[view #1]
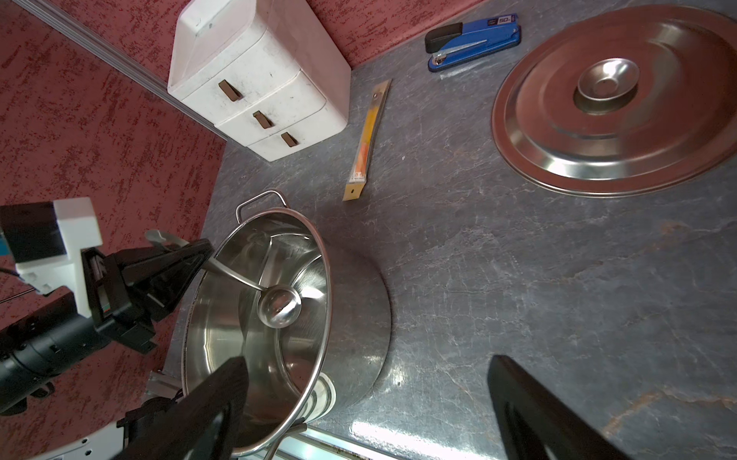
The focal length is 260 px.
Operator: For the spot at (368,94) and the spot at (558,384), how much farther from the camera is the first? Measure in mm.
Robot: 301 mm
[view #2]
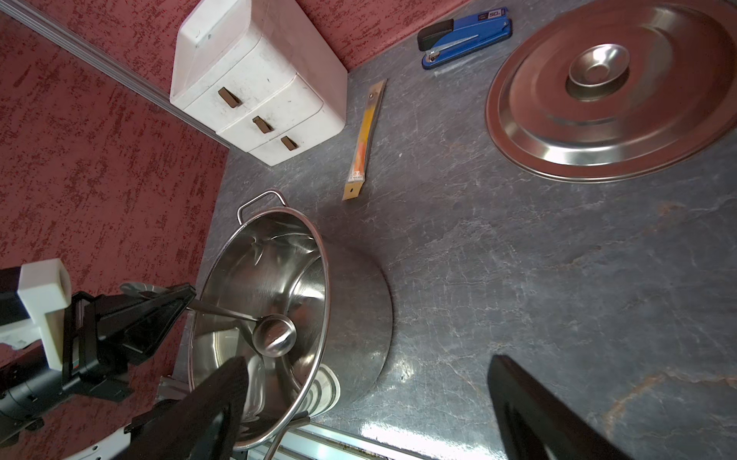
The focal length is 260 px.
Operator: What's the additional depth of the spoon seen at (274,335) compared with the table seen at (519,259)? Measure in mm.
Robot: 101 mm
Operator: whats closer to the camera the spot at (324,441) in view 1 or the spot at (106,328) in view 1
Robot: The spot at (106,328) in view 1
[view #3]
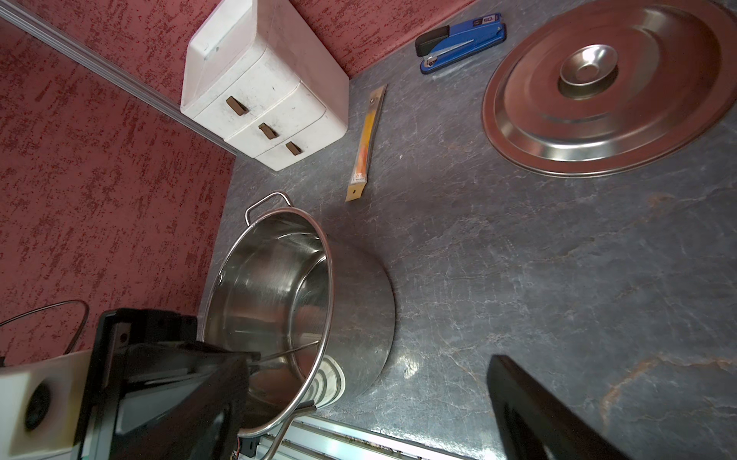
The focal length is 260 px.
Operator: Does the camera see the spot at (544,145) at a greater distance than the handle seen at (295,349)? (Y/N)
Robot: N
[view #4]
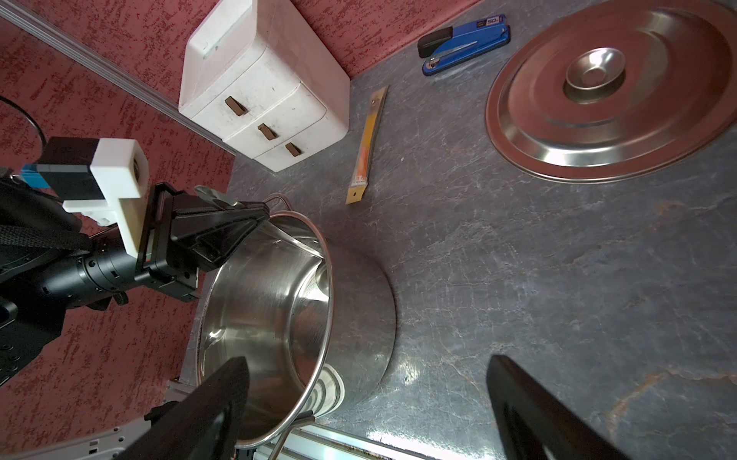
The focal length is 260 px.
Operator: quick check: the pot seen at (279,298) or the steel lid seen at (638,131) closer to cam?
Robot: The steel lid
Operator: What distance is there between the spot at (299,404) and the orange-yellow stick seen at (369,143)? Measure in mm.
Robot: 439 mm
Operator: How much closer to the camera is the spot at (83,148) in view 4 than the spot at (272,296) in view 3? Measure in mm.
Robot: 322 mm
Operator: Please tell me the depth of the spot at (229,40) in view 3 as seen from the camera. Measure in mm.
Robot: 552 mm
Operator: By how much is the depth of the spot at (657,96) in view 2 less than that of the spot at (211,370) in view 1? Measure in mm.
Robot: 78 mm
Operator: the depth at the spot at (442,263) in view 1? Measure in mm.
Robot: 383 mm
